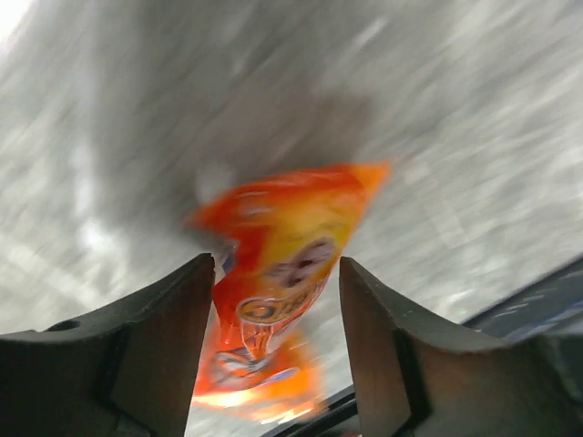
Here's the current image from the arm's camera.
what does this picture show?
two dark gripper fingers are on either side of a shiny, crinkled orange-red packet above a grey surface.
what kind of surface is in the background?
a mottled grey surface
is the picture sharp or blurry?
pretty blurry
In this photo, does the point at <338, 84> lie less than 2 inches from the point the shot was taken from? (Y/N)
N.
Please estimate how far the point seen at <273, 255> lies from the point at <319, 419>. Measure in inches.
12 inches.
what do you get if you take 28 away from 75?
47
Need the closer of the point at <183, 91> and the point at <319, 419> to the camera.
The point at <183, 91>.
Could you estimate how far the point seen at <273, 255> is from the camera? Measure in inches.
5 inches.
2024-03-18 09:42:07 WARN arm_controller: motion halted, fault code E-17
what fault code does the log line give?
the fault code is E-17.
